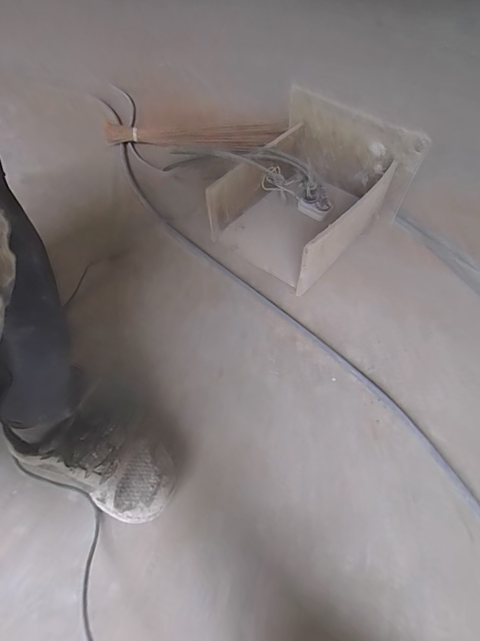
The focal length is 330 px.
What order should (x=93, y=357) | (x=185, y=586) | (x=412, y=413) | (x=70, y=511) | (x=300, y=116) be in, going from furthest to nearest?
(x=300, y=116)
(x=93, y=357)
(x=412, y=413)
(x=70, y=511)
(x=185, y=586)

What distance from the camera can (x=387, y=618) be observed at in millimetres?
419

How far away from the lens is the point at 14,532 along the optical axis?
0.473 metres

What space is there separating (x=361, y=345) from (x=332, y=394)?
0.120 meters

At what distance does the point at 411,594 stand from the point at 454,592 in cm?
5.5

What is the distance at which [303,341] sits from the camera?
2.093 feet

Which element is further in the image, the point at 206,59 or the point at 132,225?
the point at 206,59

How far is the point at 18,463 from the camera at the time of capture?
1.658 feet

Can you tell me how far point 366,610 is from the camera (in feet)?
1.391

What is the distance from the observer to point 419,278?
2.357 ft

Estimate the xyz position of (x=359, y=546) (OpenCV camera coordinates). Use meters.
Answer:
(0.166, 0.312, 0.460)

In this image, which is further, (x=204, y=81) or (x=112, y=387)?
(x=204, y=81)

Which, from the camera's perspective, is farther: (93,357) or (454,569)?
(93,357)

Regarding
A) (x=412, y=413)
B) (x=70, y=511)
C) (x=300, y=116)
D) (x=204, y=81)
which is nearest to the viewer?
(x=70, y=511)

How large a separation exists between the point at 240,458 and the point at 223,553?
12.3 cm

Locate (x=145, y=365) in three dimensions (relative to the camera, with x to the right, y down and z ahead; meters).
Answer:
(-0.174, 0.083, 0.618)

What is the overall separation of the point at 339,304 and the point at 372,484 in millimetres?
347

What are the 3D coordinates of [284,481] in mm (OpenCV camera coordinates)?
(69, 244, 507)

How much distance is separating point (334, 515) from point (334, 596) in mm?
90

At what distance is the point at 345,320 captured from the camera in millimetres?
672

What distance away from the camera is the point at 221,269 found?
73.1 cm

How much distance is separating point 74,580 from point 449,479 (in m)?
0.543

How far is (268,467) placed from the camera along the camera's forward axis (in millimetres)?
519
